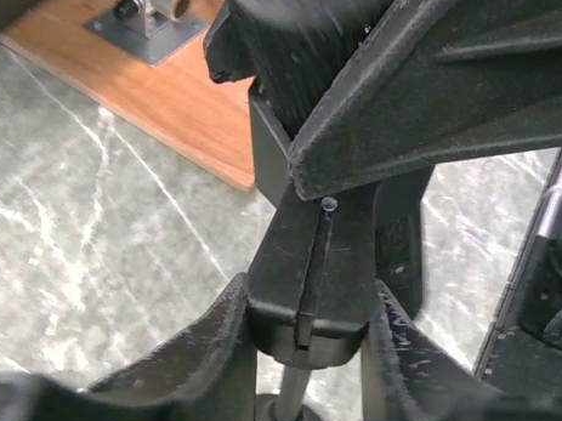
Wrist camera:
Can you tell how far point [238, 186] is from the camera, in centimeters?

about 51.0 centimeters

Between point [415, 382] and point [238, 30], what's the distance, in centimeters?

about 9.7 centimeters

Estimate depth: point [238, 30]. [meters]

about 0.136 meters

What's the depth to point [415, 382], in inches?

about 3.0 inches

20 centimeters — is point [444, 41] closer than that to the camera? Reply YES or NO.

YES

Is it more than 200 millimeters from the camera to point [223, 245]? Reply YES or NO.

YES

